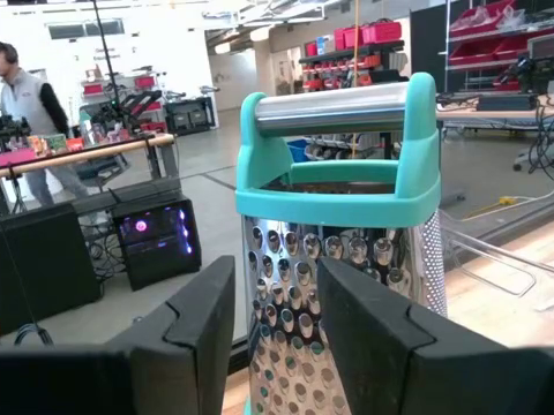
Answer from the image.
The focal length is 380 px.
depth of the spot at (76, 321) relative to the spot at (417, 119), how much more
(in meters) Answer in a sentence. Relative to the camera, the spot at (76, 321) is deeper than the spot at (417, 119) by 1.75 metres.
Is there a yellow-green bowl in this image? no
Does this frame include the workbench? yes
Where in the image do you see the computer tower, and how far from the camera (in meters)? (158, 235), 2.25 metres
